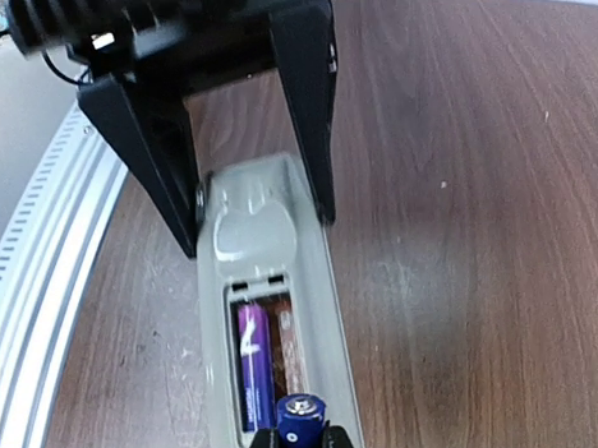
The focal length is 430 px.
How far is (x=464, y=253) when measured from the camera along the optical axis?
301mm

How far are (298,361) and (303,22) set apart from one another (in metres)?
0.109

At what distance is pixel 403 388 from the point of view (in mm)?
252

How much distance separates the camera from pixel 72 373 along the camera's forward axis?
0.926 ft

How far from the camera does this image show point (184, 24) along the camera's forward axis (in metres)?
0.134

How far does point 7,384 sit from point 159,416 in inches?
5.66

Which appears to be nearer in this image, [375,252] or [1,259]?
[375,252]

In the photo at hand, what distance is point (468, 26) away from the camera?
0.476 m

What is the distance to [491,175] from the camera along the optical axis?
339 mm

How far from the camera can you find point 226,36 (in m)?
0.140

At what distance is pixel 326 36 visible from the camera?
13.2 centimetres

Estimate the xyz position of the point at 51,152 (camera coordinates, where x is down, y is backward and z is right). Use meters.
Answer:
(-0.081, -0.435, -0.282)

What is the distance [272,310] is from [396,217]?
20.4 centimetres

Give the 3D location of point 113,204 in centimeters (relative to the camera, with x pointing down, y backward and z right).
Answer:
(-1.7, -37.4, -17.1)

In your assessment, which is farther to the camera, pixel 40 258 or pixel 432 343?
pixel 40 258

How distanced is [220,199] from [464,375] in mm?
193

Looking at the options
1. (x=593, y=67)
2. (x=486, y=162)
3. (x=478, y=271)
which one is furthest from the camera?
(x=593, y=67)

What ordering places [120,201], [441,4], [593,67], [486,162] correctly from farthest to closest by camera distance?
[441,4] > [593,67] > [120,201] > [486,162]

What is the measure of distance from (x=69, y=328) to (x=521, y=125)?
435 millimetres

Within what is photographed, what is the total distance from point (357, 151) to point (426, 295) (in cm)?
14.6

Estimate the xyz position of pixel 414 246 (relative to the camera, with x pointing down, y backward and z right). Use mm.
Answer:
(17, -310, 85)

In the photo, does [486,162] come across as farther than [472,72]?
No

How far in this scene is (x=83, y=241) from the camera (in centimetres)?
35.3
